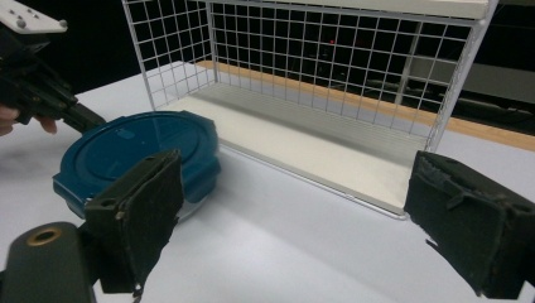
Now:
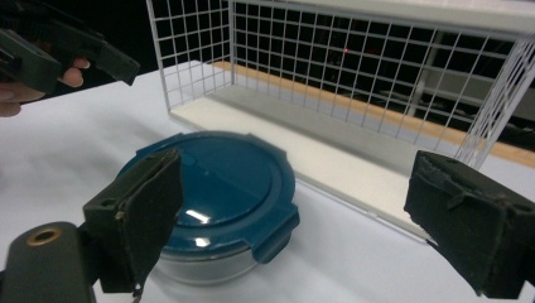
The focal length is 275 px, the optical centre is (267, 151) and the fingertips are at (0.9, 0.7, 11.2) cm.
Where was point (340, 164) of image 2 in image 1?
[319, 152]
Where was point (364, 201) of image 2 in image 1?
[342, 185]
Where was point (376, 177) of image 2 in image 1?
[354, 161]
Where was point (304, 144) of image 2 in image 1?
[286, 135]
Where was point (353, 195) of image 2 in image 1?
[333, 179]
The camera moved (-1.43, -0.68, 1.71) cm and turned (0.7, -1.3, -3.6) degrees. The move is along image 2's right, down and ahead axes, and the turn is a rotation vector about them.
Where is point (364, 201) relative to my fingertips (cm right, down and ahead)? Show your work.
In image 1: (342, 185)
Lens distortion: small
Without the rotation = (342, 185) rotated by (-0.7, 1.3, 3.6) degrees = (346, 194)
Disparity in x = 346 − 364 = -18 px
Pixels from centre = 346 − 267 = 79 px
Depth = (focal length × move right − pixels from centre × move ahead) / disparity = (275 × (-1.43) − 79 × 1.71) / (-18) = (-393.25 − 135.09) / (-18) = -528.34 / (-18) = 29.4 cm
Right of the camera = (x − centre x) × depth / focal length = (364 − 267) × 29.4 / 275 = 10.4 cm
Down from the camera = (y − centre y) × depth / focal length = (201 − 151) × 29.4 / 275 = 5.3 cm
From the fingertips = (right, down, depth) − fingertips = (10.4, 5.3, 29.4) − (0.9, 0.7, 11.2) = (9.5, 4.6, 18.2) cm
If I closed now, would that point be between the fingertips? no
